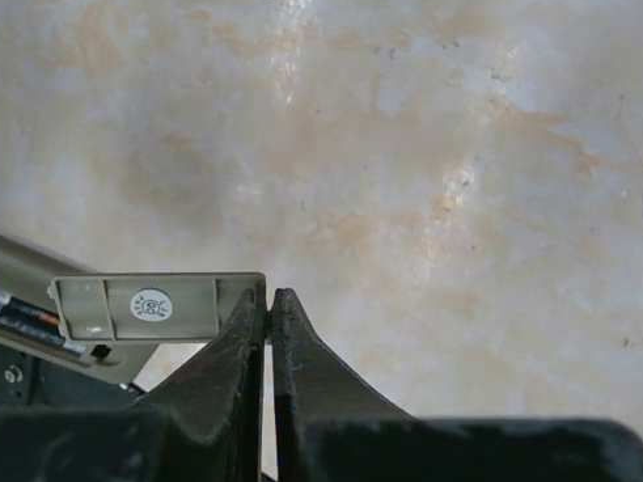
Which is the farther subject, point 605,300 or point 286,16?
point 286,16

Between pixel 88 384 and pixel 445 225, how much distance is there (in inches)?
11.43

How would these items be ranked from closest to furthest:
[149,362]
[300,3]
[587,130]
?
1. [587,130]
2. [300,3]
3. [149,362]

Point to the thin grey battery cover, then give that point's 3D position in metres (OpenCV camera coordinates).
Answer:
(155, 305), at (-0.044, 0.017, 0.148)

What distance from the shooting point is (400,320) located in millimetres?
293

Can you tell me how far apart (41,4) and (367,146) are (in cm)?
22.5

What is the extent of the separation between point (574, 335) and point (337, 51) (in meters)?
0.17

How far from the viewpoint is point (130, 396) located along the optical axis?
393 mm

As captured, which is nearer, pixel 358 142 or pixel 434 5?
pixel 434 5

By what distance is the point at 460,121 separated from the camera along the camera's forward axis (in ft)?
0.83

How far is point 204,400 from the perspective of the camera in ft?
0.25

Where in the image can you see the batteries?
[21, 316]

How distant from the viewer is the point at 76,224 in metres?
0.37

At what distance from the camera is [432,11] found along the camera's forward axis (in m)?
0.24

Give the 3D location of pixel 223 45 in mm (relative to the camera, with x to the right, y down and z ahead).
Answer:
(-51, -102, 289)

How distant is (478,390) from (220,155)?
0.594ft

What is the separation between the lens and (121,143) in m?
0.34

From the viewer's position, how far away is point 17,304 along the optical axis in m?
0.22

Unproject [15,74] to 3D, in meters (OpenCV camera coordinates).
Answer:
(-0.202, -0.110, 0.356)
